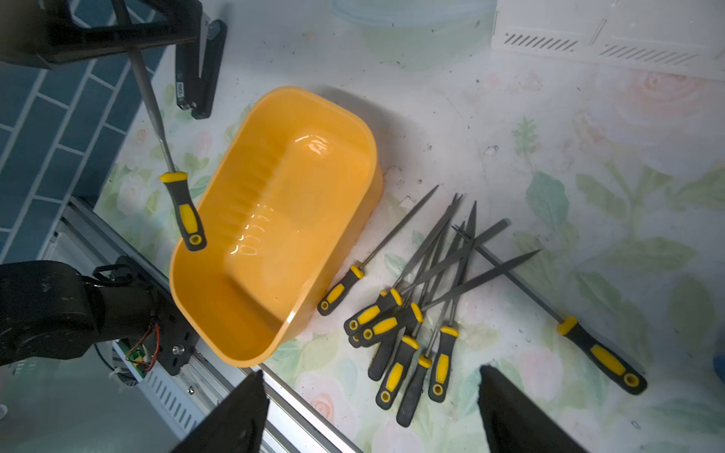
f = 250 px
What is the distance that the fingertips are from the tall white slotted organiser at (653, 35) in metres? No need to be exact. 0.33
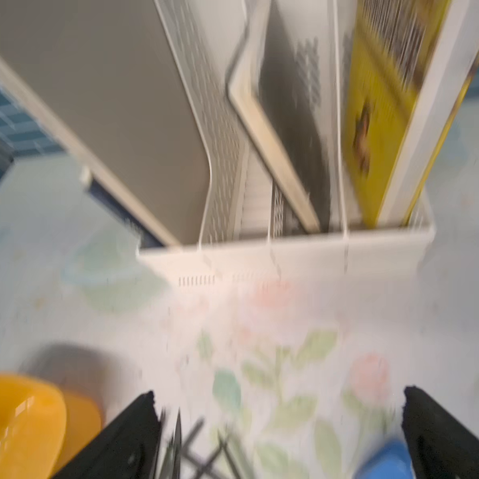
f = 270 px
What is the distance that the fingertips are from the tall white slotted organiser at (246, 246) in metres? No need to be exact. 0.21
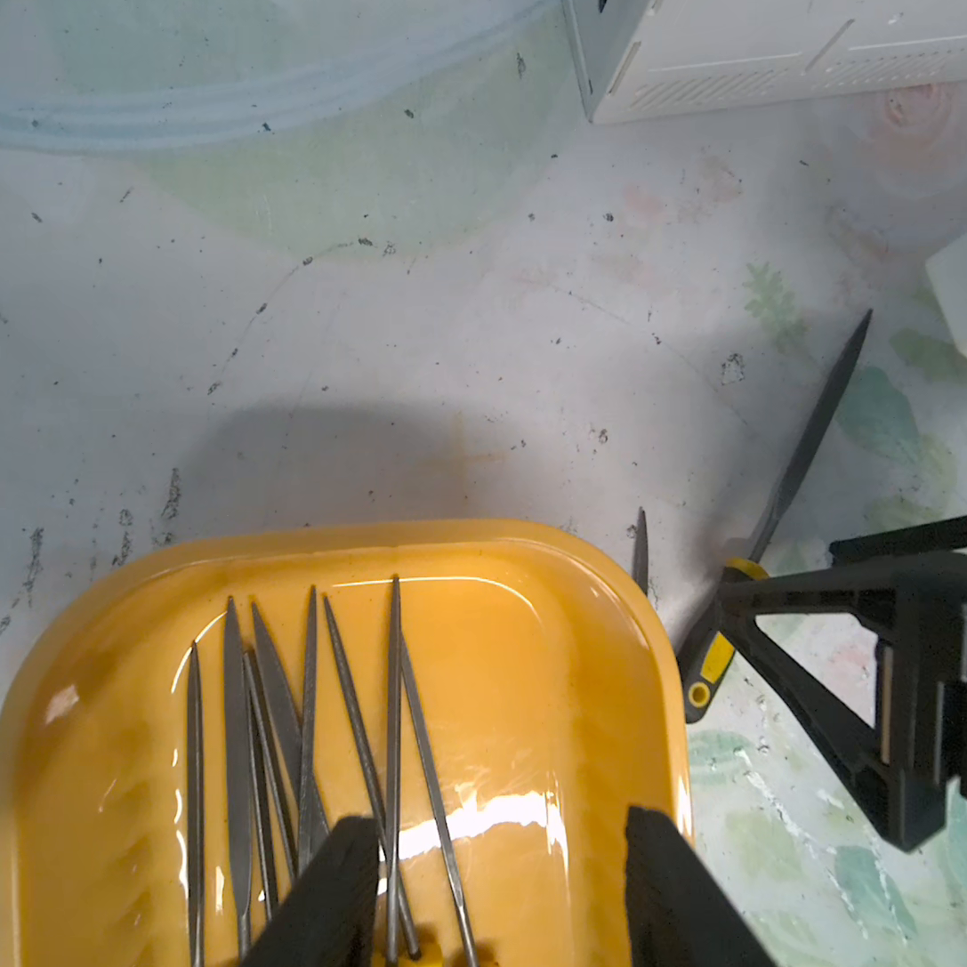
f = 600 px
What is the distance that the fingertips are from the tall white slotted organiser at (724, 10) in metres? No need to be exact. 0.22
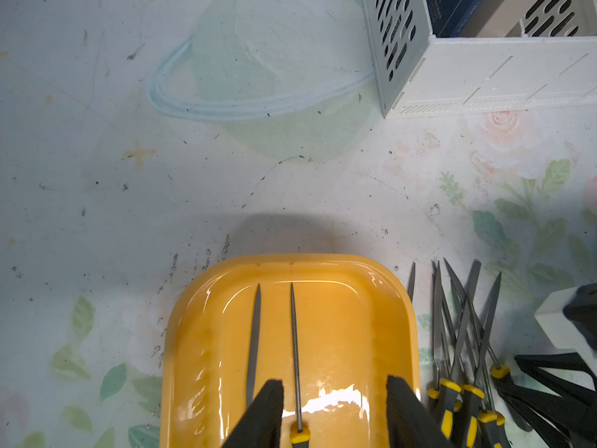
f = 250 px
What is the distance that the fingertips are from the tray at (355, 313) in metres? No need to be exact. 0.15
